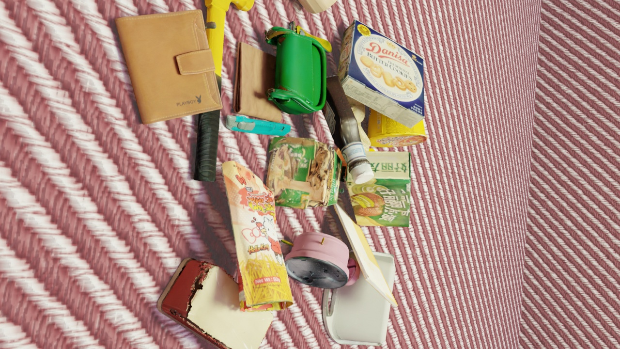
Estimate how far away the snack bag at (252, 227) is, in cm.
64.6
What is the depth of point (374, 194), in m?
0.85
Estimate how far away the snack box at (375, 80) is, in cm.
89.4
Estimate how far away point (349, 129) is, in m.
0.75
